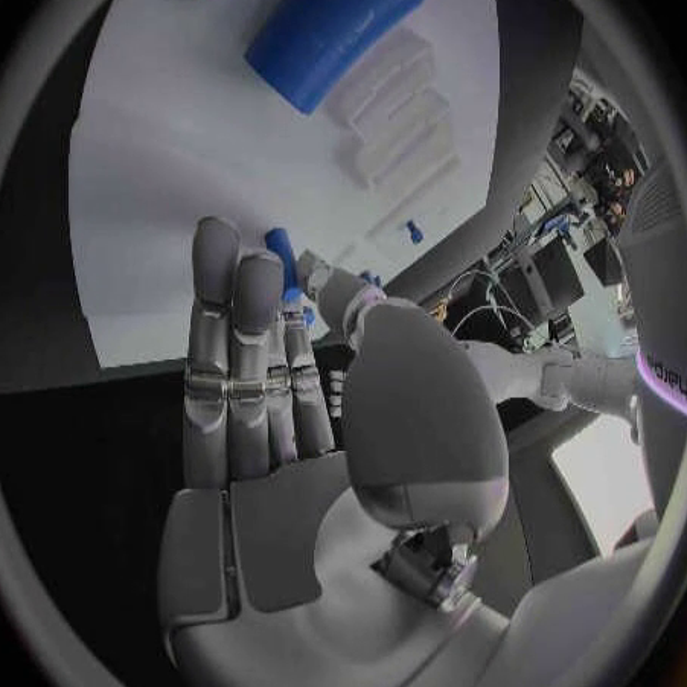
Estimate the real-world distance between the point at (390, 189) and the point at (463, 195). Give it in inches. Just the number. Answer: 5.1
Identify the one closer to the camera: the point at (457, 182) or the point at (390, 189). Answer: point at (390, 189)
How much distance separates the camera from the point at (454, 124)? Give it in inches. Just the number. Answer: 4.4
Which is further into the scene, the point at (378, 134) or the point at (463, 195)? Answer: point at (463, 195)
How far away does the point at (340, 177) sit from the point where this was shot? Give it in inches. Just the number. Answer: 4.8
